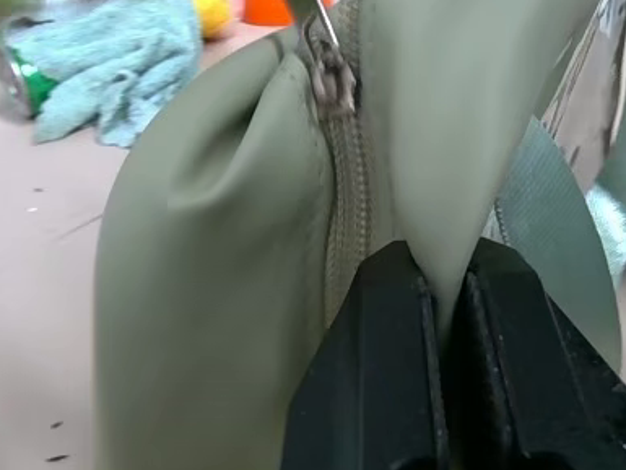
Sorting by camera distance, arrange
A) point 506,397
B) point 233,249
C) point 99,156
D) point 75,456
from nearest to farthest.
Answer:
point 506,397, point 233,249, point 75,456, point 99,156

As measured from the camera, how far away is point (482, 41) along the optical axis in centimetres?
8.9

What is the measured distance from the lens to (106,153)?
1.452ft

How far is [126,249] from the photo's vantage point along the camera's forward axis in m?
0.106

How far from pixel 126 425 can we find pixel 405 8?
0.270 ft

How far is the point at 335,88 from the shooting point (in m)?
0.103

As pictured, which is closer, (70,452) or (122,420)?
(122,420)

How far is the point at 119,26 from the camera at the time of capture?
19.57 inches

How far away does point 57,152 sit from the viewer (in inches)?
17.78

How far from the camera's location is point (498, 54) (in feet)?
0.282

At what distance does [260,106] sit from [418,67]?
0.086 ft

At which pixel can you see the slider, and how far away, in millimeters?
(329,83), 104 millimeters

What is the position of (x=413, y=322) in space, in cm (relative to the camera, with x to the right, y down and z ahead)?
(1.1, 0.9, 6.7)

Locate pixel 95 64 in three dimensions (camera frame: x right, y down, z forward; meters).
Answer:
(-0.157, -0.125, 0.485)

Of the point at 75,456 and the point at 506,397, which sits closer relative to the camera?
the point at 506,397

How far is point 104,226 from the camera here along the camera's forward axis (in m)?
0.111

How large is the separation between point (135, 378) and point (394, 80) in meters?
0.064

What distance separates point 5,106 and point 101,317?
479 mm
